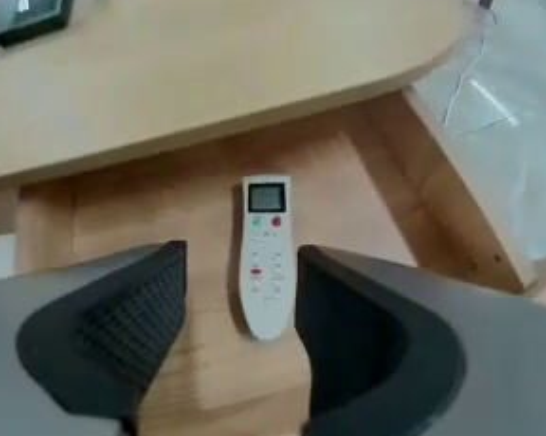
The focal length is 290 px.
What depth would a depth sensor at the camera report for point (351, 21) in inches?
8.0 inches from the camera.
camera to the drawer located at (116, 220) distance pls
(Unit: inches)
About 10.3 inches from the camera.
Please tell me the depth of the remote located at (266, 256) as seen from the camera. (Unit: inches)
The camera is 9.1 inches from the remote located at (266, 256).
